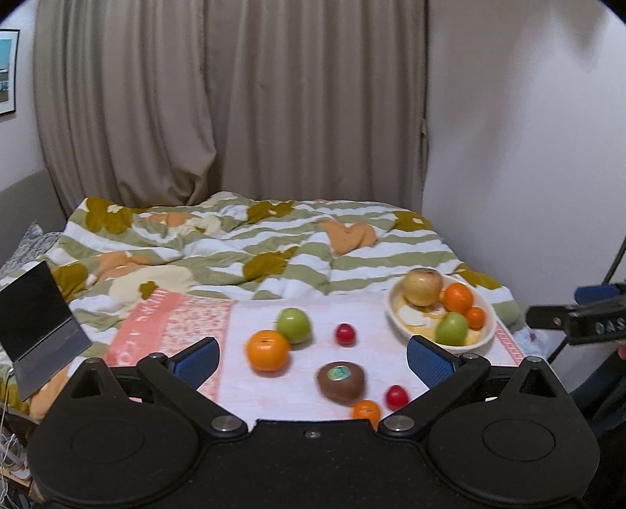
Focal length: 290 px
Check whether the distance from the camera to point (x=153, y=288) is below 100 centimetres. Answer: yes
how far behind point (x=105, y=459), depth-wise, is point (x=522, y=71)? Use centimeters. Answer: by 58.4 centimetres
What's the depth of point (x=163, y=275) in this frame? Use centimeters. Answer: The camera is 82.5 centimetres from point (x=163, y=275).
Let me know whether point (x=142, y=223) is farther from the camera than 60 centimetres. Answer: yes
For this image, determine the depth of point (x=226, y=249). Use centimeters. Answer: It's 98.6 centimetres away.
From where this photo was taken, how far away is point (x=403, y=331)? Use centimeters. Answer: 41.4 centimetres.
Can you measure point (x=142, y=223) to point (x=163, y=275)? Use centimeters. Answer: Somewhere around 34.9 centimetres.
